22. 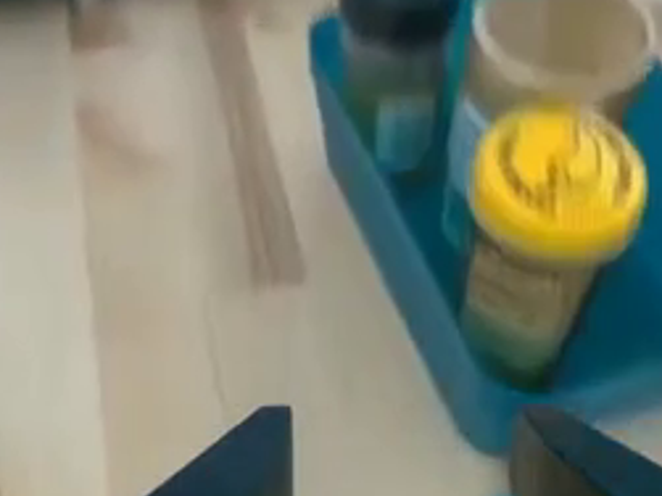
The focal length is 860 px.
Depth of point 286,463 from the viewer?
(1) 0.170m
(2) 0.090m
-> (2)
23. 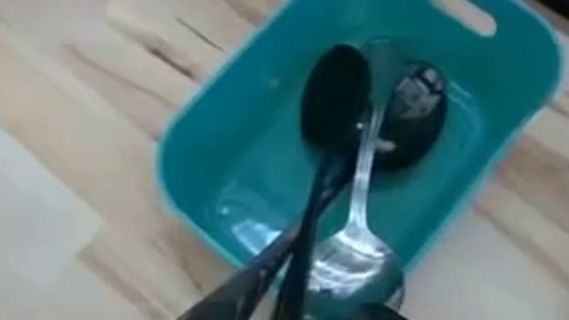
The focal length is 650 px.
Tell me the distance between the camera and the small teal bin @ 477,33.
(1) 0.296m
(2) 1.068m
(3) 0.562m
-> (1)
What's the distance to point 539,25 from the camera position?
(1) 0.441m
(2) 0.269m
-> (2)
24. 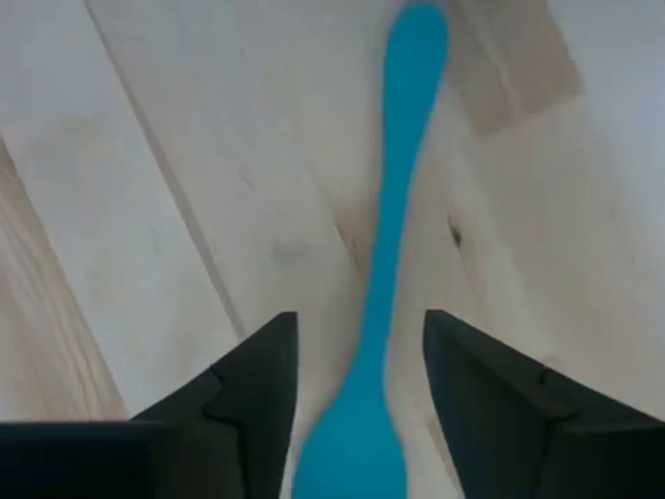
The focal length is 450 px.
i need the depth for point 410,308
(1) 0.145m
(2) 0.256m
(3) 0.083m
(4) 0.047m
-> (1)
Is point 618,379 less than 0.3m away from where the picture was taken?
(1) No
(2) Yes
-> (2)
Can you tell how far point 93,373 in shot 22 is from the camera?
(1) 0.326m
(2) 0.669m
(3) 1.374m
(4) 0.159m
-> (1)
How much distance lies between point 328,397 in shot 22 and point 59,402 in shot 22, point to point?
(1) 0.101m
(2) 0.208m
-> (1)
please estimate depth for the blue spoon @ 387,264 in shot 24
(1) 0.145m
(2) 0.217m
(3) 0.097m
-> (1)
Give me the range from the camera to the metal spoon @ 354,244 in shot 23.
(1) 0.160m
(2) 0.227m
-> (2)
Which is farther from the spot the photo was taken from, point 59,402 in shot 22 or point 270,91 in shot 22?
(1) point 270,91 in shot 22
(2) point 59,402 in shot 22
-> (1)
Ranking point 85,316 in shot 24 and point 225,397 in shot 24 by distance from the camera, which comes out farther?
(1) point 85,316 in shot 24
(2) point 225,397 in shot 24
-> (1)
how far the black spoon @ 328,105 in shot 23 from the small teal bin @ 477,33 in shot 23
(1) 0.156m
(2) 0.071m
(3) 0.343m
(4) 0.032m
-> (2)
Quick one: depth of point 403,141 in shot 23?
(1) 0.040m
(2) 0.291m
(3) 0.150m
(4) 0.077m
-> (2)
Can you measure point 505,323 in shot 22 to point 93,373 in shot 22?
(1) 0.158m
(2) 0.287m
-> (1)
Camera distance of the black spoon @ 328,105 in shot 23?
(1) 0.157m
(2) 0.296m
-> (2)
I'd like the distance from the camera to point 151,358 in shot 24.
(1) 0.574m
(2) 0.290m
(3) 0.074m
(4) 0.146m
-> (4)
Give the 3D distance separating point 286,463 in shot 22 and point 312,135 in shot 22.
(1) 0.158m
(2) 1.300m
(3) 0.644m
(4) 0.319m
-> (4)
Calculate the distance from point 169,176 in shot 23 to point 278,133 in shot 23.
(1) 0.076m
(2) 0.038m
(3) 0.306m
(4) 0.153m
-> (1)
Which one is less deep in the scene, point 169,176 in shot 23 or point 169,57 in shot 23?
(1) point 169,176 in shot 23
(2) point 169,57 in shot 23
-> (1)
